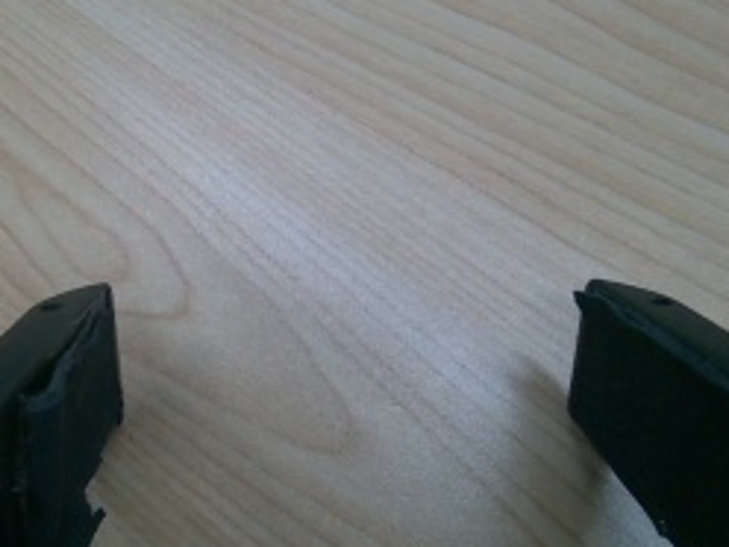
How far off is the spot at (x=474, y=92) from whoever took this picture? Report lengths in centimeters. roughly 14.2 centimeters
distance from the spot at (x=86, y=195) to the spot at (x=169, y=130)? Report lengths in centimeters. roughly 2.2 centimeters
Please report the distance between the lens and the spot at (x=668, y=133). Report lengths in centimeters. roughly 14.0 centimeters
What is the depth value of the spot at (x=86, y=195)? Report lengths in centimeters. roughly 11.9 centimeters
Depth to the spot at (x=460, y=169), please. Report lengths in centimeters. roughly 13.0 centimeters
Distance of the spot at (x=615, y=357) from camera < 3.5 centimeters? no
